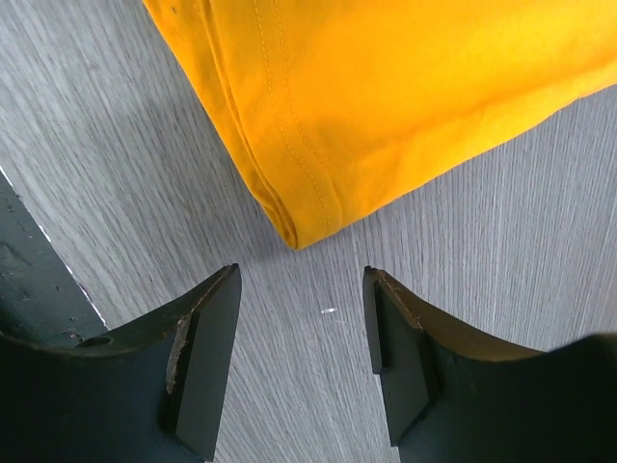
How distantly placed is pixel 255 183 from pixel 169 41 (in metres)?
0.053

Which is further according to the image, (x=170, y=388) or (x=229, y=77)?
(x=229, y=77)

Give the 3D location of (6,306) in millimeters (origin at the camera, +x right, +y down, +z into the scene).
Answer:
(-131, 32, 161)

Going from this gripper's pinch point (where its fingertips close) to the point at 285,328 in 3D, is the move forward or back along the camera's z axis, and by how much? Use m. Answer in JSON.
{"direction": "forward", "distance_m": 0.042}

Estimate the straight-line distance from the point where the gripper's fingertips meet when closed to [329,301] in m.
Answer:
0.048

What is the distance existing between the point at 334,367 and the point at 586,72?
19.1 cm

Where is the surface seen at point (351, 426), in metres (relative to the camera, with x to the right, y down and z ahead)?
(0.028, 0.131, 0.252)

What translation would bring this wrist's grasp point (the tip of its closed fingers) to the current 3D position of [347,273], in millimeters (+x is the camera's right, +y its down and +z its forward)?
(21, 3, 38)

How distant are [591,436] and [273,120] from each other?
11.8 cm

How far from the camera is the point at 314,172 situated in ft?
0.449

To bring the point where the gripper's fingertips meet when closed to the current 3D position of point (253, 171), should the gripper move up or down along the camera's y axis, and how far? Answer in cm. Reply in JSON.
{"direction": "up", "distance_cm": 4.0}

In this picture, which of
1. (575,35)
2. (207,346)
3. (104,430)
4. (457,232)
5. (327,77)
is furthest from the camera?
(457,232)

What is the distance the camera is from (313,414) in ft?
0.762

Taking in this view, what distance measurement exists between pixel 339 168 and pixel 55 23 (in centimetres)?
9.8

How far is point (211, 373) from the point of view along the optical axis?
0.106 metres

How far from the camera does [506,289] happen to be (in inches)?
9.23

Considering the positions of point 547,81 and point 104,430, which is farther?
point 547,81

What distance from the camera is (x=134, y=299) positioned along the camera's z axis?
15.8 cm

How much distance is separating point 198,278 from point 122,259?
0.101ft

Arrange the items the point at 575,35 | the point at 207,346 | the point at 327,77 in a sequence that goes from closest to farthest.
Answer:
the point at 207,346
the point at 327,77
the point at 575,35

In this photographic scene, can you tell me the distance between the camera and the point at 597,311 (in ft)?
0.927

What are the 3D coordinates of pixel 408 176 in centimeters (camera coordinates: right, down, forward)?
(3.9, -2.2, 15.2)

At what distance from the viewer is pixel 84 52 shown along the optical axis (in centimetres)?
11.4

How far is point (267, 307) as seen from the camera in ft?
0.596

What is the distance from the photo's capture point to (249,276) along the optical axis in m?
0.170

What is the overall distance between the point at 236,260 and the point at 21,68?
0.320 ft

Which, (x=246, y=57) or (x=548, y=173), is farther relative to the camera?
(x=548, y=173)
